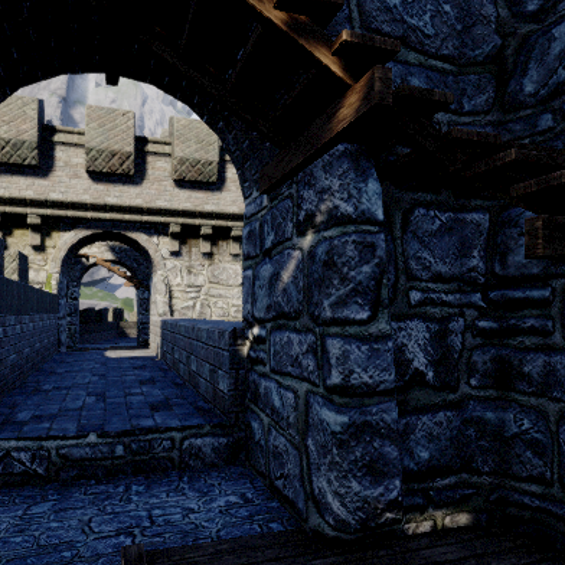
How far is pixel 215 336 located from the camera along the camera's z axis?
5542mm

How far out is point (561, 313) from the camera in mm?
3347

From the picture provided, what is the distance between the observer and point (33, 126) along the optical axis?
12.5 m

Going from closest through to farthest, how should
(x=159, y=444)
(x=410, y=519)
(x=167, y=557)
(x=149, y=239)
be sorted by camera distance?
(x=167, y=557), (x=410, y=519), (x=159, y=444), (x=149, y=239)

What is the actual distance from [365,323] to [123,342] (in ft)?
80.7

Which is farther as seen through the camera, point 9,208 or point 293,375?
point 9,208

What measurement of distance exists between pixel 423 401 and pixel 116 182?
491 inches

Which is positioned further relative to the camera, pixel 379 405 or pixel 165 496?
pixel 165 496

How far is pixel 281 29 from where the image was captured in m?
2.49

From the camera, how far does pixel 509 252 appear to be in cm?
367

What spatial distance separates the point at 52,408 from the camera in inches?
216

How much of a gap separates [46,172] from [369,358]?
1287cm

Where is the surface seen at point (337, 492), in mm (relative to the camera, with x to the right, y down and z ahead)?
(365, 1410, 3021)

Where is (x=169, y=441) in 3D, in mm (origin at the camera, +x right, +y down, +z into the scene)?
(-1183, 1668, 4642)

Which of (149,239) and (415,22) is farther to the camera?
(149,239)

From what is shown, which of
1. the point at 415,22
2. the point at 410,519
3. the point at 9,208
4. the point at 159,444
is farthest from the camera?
the point at 9,208

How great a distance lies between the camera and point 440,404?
357 cm

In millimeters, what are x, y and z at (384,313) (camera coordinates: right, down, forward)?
(680, 222, 3155)

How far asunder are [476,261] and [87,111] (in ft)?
41.3

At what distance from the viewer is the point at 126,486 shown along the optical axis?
4.20m

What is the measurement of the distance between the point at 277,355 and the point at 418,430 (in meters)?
1.30

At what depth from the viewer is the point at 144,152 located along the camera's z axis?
14.0 metres

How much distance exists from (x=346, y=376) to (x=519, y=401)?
4.86 ft
